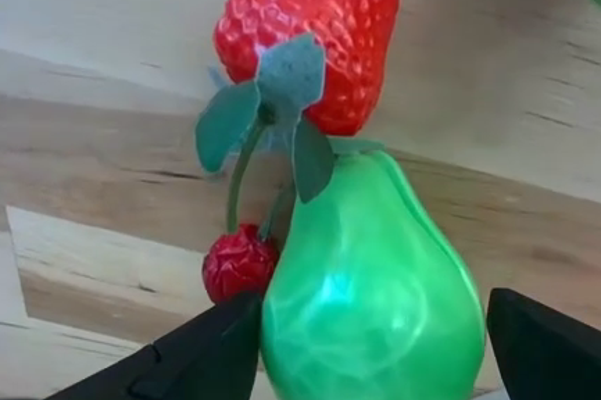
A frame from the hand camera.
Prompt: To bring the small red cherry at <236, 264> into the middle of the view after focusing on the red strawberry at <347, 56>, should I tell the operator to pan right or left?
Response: left

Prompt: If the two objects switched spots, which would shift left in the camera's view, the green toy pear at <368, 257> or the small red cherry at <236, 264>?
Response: the green toy pear

